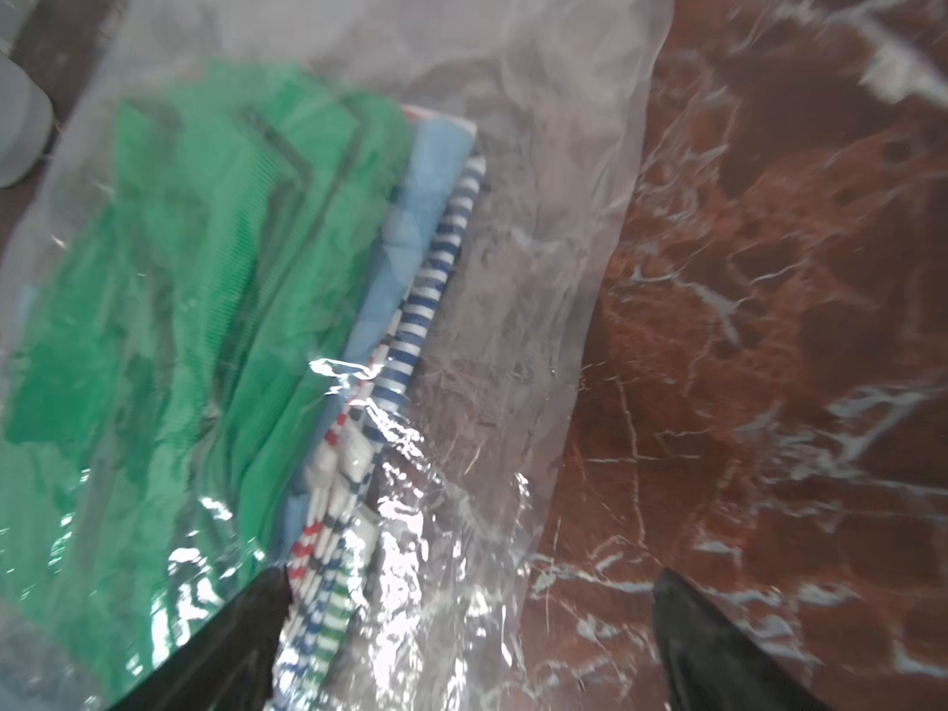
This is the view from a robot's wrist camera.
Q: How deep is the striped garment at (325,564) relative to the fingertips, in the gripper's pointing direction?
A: 0.056 m
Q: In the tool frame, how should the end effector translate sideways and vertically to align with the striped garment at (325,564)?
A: left by 0.062 m, down by 0.065 m
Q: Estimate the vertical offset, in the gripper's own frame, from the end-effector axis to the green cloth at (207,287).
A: up by 0.039 m
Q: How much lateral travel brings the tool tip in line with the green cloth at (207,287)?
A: left by 0.108 m
